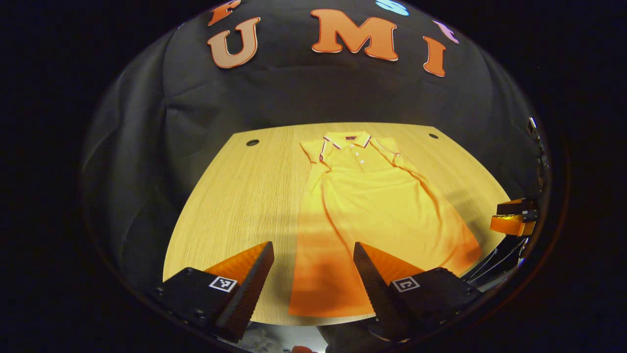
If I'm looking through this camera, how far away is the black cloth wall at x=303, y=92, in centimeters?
Looks like 53.8 cm.
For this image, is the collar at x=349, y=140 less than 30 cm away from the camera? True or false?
false
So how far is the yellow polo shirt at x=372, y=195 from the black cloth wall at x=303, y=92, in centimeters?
My estimate is 51.3 cm.
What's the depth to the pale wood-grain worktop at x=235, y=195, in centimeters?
Somewhere near 33.6 cm.
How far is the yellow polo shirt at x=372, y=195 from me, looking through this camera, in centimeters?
31.4 cm from the camera.
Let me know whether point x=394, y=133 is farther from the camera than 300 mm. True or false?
true
